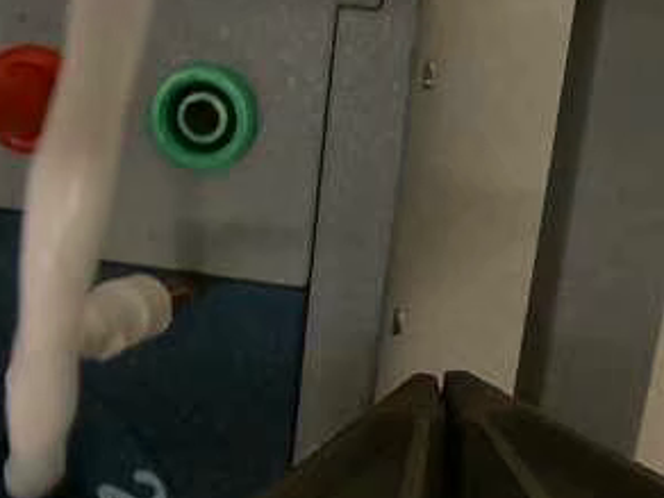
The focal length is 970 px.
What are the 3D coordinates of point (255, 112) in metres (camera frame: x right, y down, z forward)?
(-0.009, -0.017, 0.122)

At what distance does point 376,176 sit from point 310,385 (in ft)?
0.098

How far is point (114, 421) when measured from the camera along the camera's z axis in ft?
0.444

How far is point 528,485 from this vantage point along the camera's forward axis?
0.311ft

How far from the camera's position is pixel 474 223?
0.210m

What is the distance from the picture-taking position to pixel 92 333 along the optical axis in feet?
0.345

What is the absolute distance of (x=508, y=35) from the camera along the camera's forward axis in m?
0.201

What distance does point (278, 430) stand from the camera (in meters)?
0.133

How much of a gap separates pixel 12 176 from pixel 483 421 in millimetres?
68

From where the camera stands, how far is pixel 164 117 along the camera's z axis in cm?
12.4

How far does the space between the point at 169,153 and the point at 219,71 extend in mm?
12

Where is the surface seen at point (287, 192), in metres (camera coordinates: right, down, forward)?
(-0.005, -0.007, 0.125)

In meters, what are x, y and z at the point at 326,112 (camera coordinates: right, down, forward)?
(0.000, -0.017, 0.121)

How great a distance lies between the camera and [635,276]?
0.408ft

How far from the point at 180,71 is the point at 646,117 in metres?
0.059

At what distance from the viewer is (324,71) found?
0.120m
